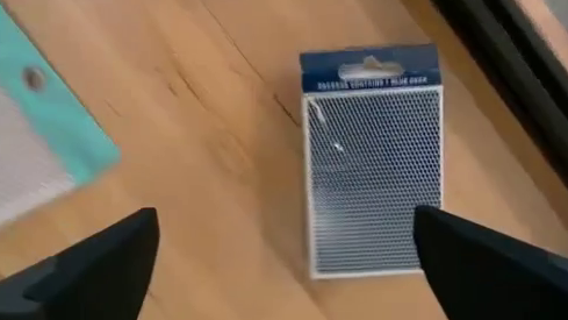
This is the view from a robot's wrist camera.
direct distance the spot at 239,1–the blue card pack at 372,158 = 101 millimetres
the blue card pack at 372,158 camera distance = 176 millimetres
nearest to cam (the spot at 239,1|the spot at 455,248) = the spot at 455,248
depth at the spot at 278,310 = 208 millimetres
